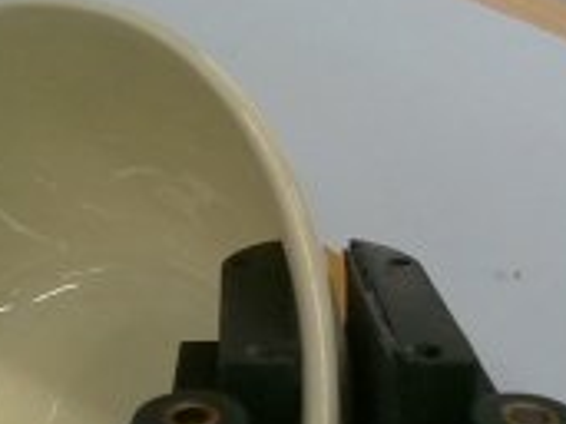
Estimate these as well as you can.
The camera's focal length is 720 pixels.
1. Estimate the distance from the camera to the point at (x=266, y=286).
Approximately 0.094 m.
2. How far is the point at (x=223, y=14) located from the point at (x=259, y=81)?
Close to 0.048 m.
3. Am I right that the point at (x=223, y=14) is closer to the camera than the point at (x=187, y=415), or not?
No
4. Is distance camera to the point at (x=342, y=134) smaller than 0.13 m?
No
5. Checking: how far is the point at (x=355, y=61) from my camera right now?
0.307 m, roughly.
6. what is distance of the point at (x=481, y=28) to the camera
The point at (x=481, y=28) sits about 0.333 m away.
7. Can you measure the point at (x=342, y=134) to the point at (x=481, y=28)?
0.104 m or so.
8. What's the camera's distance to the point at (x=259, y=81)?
Depth: 0.292 m.
